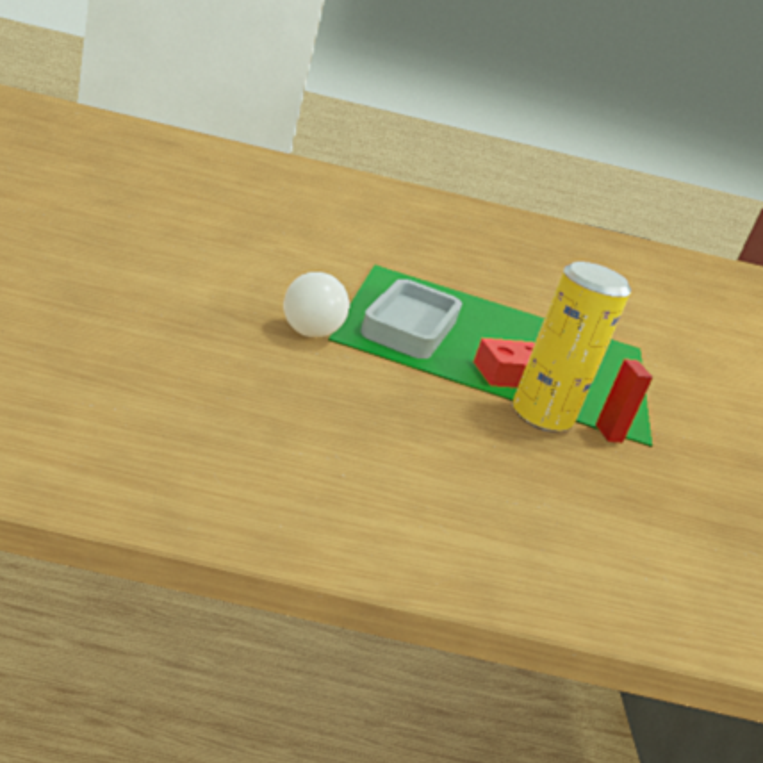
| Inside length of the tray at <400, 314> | 0.104 meters |
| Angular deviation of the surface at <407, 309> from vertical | 90 deg |
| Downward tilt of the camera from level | 28 deg |
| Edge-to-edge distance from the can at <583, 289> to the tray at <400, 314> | 0.087 meters |
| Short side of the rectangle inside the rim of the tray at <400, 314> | 0.057 meters |
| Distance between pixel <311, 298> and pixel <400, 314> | 0.136 meters |
